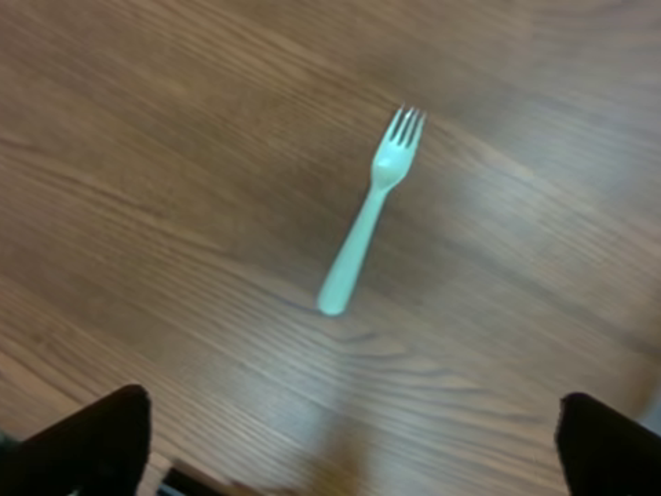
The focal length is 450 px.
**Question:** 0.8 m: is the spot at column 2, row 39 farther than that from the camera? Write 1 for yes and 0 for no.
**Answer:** 0

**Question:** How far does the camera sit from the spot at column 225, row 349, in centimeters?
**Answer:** The camera is 37.3 cm from the spot at column 225, row 349.

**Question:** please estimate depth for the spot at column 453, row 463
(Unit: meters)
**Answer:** The spot at column 453, row 463 sits about 0.354 m away.

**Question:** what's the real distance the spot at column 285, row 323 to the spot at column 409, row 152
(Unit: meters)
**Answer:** Roughly 0.163 m in a straight line.

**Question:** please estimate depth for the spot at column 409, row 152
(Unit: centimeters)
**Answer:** I'd say 30.9 cm.

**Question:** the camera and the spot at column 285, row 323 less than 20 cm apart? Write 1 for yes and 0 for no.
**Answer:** 0

